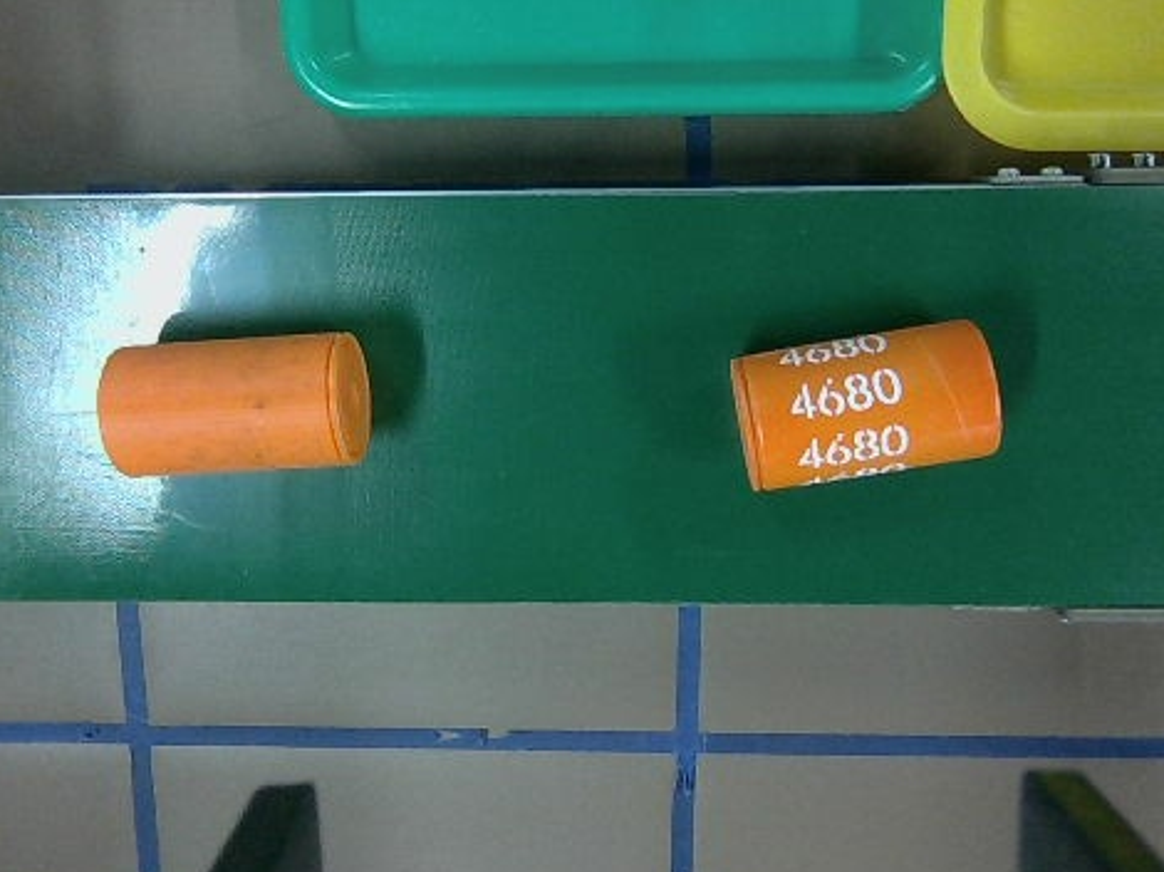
Would the orange cylinder seen at x=905, y=400 make it through a 100 mm-wide passage? True or false?
True.
What is the length of the orange cylinder seen at x=905, y=400 at its widest or tallest, whichever is longer in mm? A rough figure will do.
Probably 84 mm.
